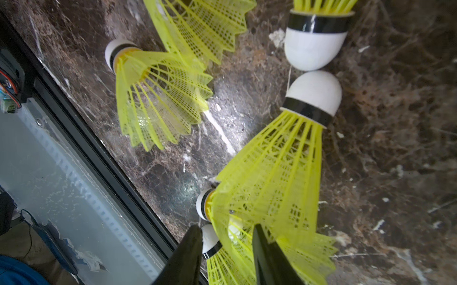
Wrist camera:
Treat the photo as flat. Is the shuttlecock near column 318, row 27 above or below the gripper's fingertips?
Above
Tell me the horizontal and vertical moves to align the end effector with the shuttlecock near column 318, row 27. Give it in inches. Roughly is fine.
1 inch to the right, then 4 inches up
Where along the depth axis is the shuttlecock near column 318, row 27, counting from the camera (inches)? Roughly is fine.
About 3 inches
